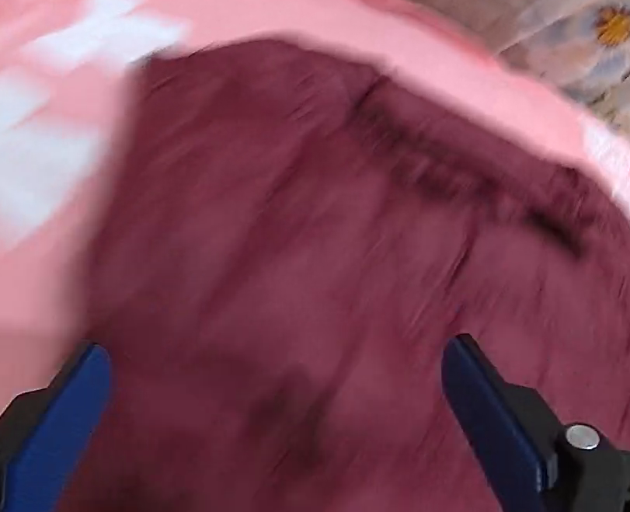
Q: How far away from the viewer does the spot at pixel [78, 99] sit?
A: 25.0 centimetres
Q: How far into the scene is the jacket at [352, 249], counting from the camera?
A: 24.6 centimetres
Q: For this image, determine the depth of the spot at pixel [441, 504].
A: 17.9 centimetres
Q: Seen from the camera, which is farther off, the spot at pixel [29, 224] or the spot at pixel [499, 134]?
A: the spot at pixel [499, 134]
Q: Find the distance between the spot at pixel [253, 332] and the camera.
A: 19.7 centimetres
Q: If you measured straight from the spot at pixel [441, 504] to the jacket at [352, 249] with a ruler, what would you get?
A: 13.4 centimetres
Q: camera to the spot at pixel [151, 5] distance pls
A: 32.4 centimetres
Q: Give me the depth of the spot at pixel [81, 317].
A: 17.4 centimetres
